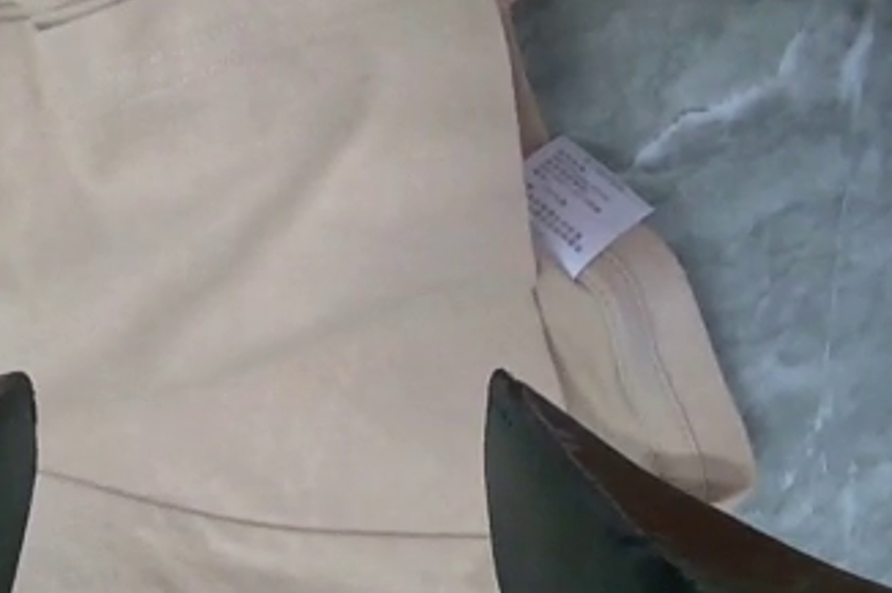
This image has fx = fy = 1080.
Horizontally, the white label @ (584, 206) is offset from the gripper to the right.
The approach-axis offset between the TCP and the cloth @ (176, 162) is 12.4 centimetres.
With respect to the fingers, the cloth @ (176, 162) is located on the left.
